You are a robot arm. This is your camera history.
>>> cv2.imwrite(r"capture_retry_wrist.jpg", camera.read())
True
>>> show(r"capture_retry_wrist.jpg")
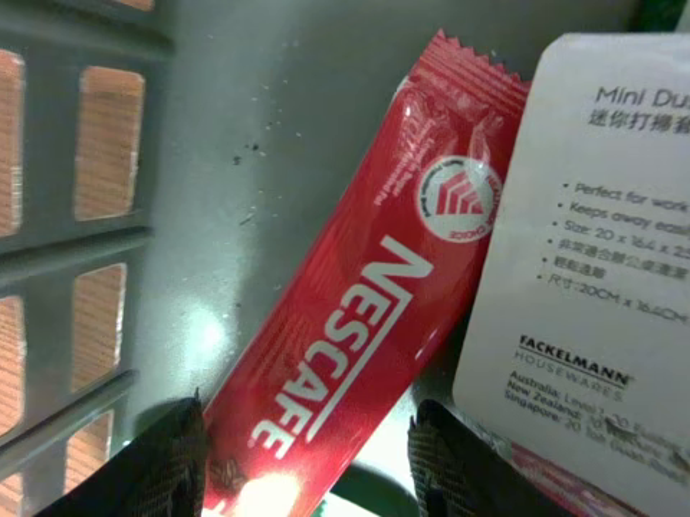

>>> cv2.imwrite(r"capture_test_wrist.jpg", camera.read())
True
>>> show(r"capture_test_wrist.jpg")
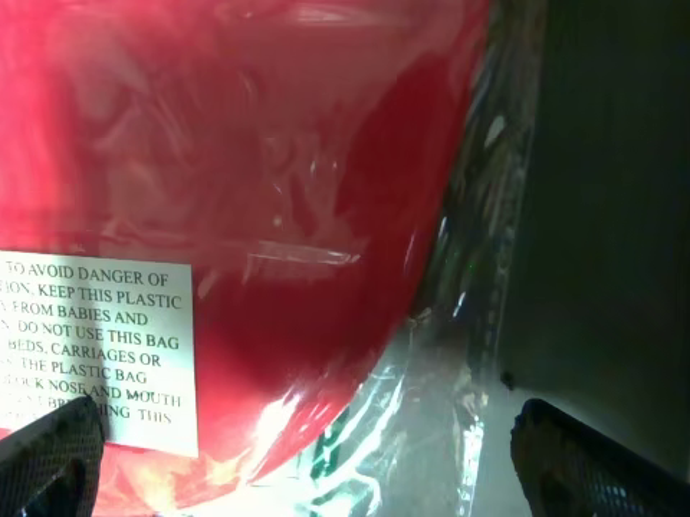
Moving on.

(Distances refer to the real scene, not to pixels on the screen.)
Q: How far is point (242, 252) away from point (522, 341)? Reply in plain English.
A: 6.5 cm or so.
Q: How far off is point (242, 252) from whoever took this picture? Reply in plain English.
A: Its depth is about 9.5 cm.
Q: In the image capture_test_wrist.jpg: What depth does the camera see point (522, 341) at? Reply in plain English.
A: About 10.7 cm from the camera.
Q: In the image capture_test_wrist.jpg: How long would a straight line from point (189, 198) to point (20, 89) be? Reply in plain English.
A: Best guess: 4.2 cm.
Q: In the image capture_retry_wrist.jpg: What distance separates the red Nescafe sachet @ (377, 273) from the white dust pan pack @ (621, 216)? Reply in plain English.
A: That's roughly 3.6 cm.
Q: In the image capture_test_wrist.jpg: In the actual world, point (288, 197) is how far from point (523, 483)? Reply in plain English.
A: About 7.3 cm.
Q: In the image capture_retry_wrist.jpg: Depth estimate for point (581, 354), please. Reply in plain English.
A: Approximately 6.9 cm.
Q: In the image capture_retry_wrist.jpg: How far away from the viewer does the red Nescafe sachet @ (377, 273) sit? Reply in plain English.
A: That's 8.1 cm.
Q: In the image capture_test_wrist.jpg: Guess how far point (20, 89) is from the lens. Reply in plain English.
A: About 9.0 cm.
